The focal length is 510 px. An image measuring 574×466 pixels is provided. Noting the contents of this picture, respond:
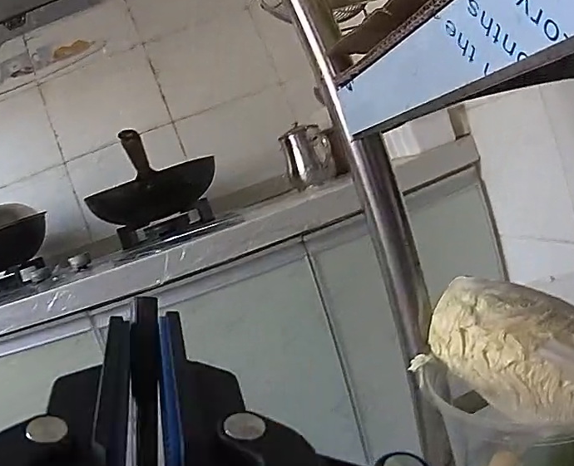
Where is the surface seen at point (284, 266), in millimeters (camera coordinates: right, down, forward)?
(-4, 57, 880)

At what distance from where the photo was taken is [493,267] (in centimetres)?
95.7

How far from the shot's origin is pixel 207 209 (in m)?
1.071

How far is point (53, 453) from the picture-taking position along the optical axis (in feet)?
0.228

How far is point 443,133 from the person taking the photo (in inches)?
35.97

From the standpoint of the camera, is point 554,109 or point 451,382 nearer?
point 451,382

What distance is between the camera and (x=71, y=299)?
811mm

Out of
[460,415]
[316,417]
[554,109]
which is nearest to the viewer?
[460,415]

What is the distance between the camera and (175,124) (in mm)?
1375

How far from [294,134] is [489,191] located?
47.4cm

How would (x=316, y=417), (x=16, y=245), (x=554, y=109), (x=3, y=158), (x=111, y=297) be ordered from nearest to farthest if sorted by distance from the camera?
(x=554, y=109) → (x=111, y=297) → (x=316, y=417) → (x=16, y=245) → (x=3, y=158)

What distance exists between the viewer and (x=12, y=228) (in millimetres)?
1018

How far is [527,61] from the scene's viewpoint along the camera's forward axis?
0.610 feet

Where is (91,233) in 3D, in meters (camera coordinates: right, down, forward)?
(-0.537, 0.003, 1.347)

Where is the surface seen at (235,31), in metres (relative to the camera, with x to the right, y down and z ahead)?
(-0.130, -0.578, 1.392)

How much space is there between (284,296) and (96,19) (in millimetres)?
1003

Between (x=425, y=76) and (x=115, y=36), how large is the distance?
129.5 centimetres

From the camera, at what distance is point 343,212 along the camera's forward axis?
2.928ft

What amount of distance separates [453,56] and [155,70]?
1.269 m

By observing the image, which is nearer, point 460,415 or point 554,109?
point 460,415

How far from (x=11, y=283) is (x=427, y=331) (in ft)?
3.275

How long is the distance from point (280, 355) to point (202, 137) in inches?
28.71
